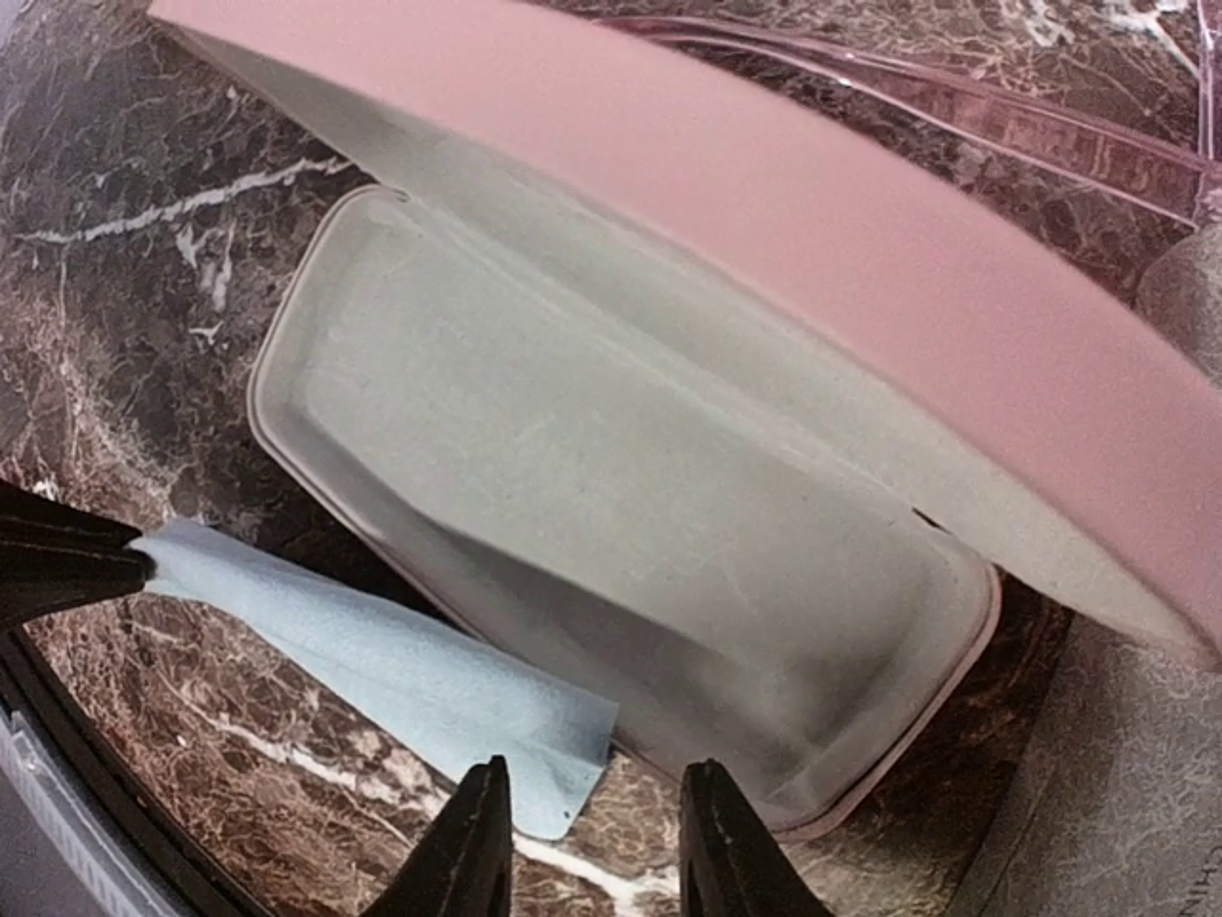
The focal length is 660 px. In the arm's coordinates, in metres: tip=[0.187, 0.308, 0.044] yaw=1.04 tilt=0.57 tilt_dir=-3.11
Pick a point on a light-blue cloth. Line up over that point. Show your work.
Light-blue cloth: pixel (461, 702)
Going straight down, the gripper lands at: (648, 722)
Error right in the image ≈ -0.033 m
Error up in the image ≈ 0.006 m
Image right, in the arm's axes = (cos(yaw), sin(yaw)) = (cos(1.04), sin(1.04)) = (0.506, 0.862)
Image up, in the arm's axes = (-sin(yaw), cos(yaw)) = (-0.862, 0.506)
Move = error right × image right + error up × image up = -0.033 × (0.506, 0.862) + 0.006 × (-0.862, 0.506) = (-0.022, -0.025) m
New position = tip + move = (0.187, 0.308) + (-0.022, -0.025) = (0.165, 0.283) m
Length of the move = √((-0.022)² + (-0.025)²) = 0.033 m
Already lined up (within 0.02 m)? 0.033 ≥ 0.02, so no
